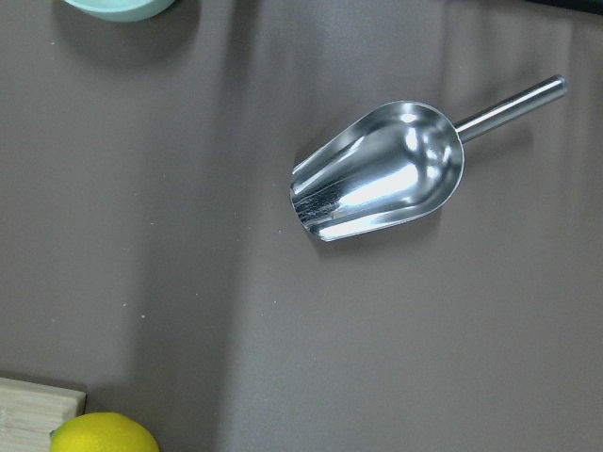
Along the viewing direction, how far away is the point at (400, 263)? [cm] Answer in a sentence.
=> The point at (400, 263) sits 39.5 cm from the camera.
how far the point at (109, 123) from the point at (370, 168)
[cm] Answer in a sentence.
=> The distance from the point at (109, 123) to the point at (370, 168) is 23.9 cm.
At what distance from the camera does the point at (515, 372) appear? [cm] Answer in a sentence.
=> The point at (515, 372) has a depth from the camera of 39.3 cm.
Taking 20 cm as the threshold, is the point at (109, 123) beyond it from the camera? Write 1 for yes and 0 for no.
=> 1
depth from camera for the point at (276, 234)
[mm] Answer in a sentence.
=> The camera sees the point at (276, 234) at a depth of 395 mm.
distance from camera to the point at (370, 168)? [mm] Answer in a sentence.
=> The point at (370, 168) lies at roughly 371 mm from the camera.
